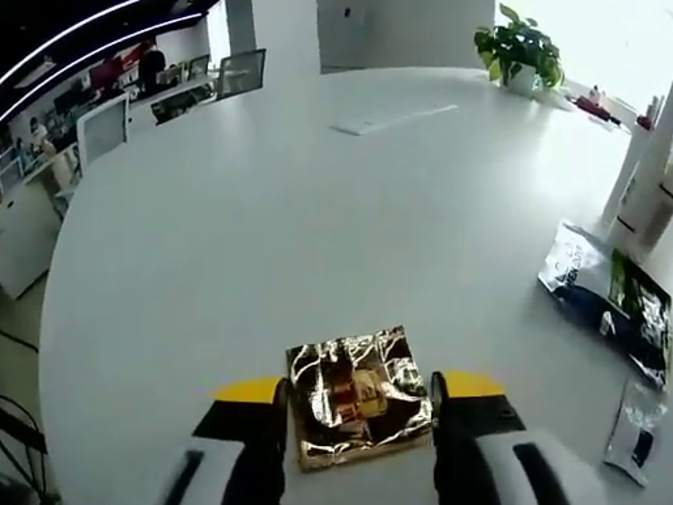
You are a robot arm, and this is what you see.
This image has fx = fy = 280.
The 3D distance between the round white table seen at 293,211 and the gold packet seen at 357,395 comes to 15.9 cm.
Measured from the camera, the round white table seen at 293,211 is 22.5 cm away.
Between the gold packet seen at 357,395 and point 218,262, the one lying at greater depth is point 218,262.
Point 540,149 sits 32.1 cm from the camera.
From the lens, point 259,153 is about 32.7 cm away.
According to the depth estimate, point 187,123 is 54.0 cm from the camera.
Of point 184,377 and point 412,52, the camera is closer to point 184,377.
